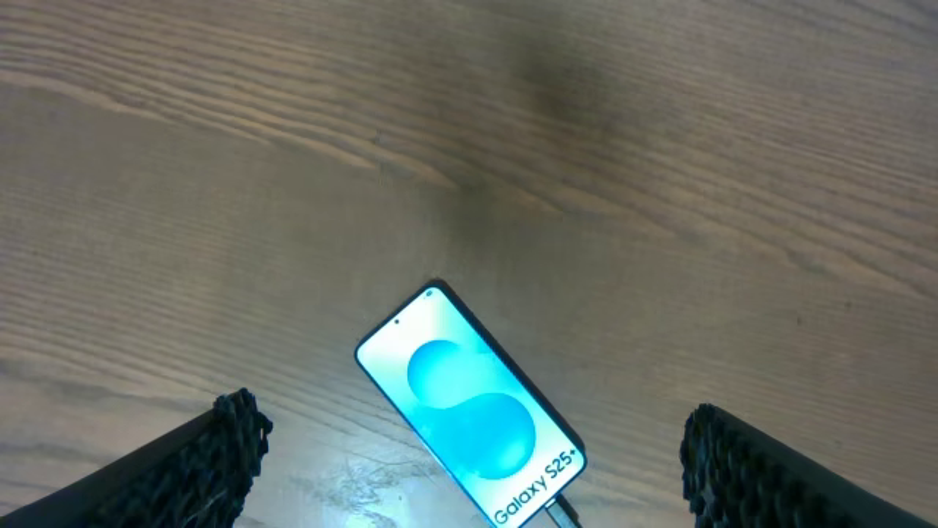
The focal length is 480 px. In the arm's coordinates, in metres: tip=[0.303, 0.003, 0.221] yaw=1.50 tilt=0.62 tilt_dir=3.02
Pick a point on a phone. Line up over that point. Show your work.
Phone: at (493, 431)
Spot straight below the gripper: (458, 371)
Offset right in the picture ≈ 0.023 m
Offset up in the picture ≈ -0.038 m
Picture right, in the arm's axes = (cos(yaw), sin(yaw)) = (cos(1.50), sin(1.50)) = (0.071, 0.997)
Picture up, in the arm's axes = (-sin(yaw), cos(yaw)) = (-0.997, 0.071)
Move = offset right * picture right + offset up * picture up = 0.023 * (0.071, 0.997) + (-0.038) * (-0.997, 0.071) = (0.040, 0.020) m
Goal = tip + move = (0.303, 0.003) + (0.040, 0.020) = (0.343, 0.023) m
Length of the move = sqrt(0.040^2 + 0.020^2) = 0.045 m
Lined up before moving (within 0.02 m)? 0.045 >= 0.02, so no
